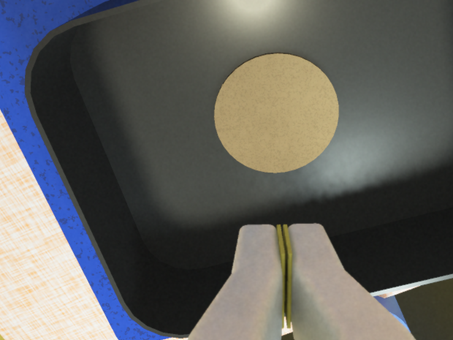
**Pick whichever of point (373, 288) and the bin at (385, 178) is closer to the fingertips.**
point (373, 288)

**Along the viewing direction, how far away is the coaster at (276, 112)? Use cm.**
about 36.0 cm

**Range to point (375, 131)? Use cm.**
about 37.2 cm

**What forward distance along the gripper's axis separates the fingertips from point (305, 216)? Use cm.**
about 23.2 cm

